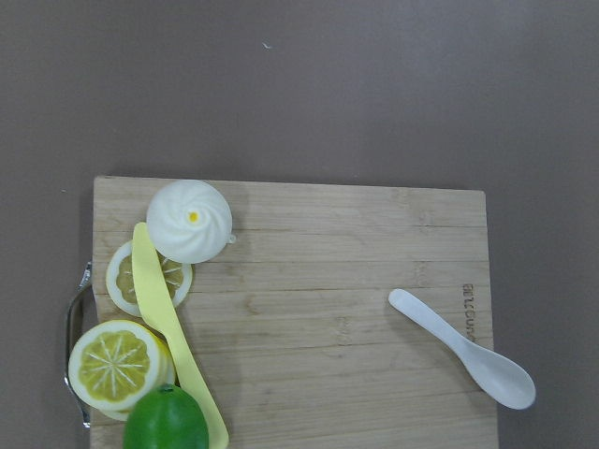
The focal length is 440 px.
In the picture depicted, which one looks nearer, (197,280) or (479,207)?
(197,280)

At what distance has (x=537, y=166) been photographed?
43.7 cm

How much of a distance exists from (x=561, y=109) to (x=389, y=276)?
26.7 cm

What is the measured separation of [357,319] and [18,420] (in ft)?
0.86

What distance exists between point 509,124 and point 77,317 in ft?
1.40

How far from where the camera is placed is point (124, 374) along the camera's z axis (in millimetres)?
298

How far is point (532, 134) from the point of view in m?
0.44

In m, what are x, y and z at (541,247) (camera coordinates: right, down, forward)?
(0.237, 0.020, 0.428)

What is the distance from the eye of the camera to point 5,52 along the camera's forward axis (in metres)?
0.33

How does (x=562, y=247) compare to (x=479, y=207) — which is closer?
(x=479, y=207)

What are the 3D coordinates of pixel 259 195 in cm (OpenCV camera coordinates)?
(-3.3, -2.5, 35.2)

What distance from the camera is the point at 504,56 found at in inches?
17.42

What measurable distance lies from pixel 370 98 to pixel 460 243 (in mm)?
156

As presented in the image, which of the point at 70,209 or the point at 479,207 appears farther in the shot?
the point at 479,207

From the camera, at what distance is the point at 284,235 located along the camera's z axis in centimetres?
35.4

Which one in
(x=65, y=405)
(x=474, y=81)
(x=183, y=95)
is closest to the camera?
(x=65, y=405)

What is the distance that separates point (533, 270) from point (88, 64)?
0.44m

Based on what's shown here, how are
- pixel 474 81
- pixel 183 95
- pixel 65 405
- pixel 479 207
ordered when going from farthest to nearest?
pixel 474 81, pixel 479 207, pixel 183 95, pixel 65 405

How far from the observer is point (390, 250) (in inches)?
14.83

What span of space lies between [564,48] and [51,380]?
1.878 ft

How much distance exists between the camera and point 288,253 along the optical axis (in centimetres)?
35.4

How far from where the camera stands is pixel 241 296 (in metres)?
0.34

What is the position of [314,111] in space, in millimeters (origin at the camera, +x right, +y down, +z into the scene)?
(12, -102, 385)
